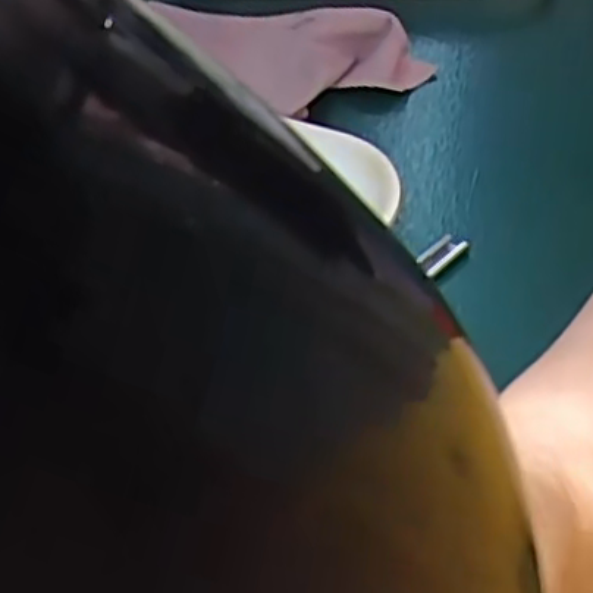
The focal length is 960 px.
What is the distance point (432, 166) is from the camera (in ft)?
1.350

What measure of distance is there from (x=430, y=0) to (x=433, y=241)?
21.7 cm

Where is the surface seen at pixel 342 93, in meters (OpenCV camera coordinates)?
(0.022, -0.097, 0.452)

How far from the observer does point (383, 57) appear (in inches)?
18.11

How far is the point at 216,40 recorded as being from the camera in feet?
1.599

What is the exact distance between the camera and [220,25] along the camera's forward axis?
0.483 m

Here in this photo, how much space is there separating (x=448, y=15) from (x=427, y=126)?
13.2cm

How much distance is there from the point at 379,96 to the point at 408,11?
11.3 centimetres

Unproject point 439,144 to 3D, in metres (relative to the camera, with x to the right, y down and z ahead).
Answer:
(0.064, -0.068, 0.423)

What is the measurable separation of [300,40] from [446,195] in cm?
12.2

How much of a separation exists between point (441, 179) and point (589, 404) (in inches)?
8.22

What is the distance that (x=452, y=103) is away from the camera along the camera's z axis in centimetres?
44.5

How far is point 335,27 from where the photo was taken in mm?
457

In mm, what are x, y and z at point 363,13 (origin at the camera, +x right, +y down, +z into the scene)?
(32, -137, 454)

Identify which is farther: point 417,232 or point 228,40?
point 228,40

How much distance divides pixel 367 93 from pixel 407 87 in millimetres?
21

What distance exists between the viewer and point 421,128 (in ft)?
1.417

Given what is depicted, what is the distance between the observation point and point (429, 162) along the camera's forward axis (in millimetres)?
415

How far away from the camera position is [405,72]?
1.514ft
